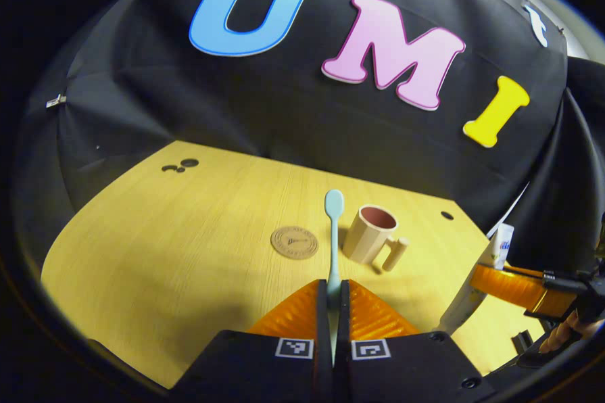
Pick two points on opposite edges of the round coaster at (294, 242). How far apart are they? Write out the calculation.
True size ≈ 9.1 cm
Edge pixels: (270, 243), (318, 243)
Apparent size = 318 - 270 = 48 px
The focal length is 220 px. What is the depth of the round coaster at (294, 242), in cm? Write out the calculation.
Distance = focal length * true size / apparent size = 220 * 9.1 / 48 = 41.7 cm
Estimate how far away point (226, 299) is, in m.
0.236
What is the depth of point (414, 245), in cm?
48.6
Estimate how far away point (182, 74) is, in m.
0.411
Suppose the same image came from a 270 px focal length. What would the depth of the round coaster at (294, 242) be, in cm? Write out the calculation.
Distance = focal length * true size / apparent size = 270 * 9.1 / 48 = 51.2 cm
